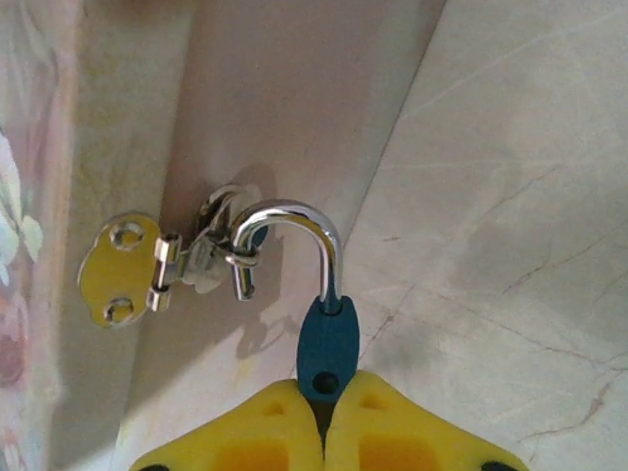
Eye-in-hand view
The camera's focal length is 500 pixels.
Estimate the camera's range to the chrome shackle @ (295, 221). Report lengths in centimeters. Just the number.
8.6
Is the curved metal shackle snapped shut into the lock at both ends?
No, one end is free.
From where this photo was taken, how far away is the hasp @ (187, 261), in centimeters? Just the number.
8.6
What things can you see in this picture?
A padlock with a metal shackle, a hasp with a hinged plate, gripper fingers and a pale veined surface.
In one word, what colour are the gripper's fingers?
Yellow
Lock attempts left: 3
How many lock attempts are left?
There are 3 lock attempts left.
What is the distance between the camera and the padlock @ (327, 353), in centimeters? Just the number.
9.4
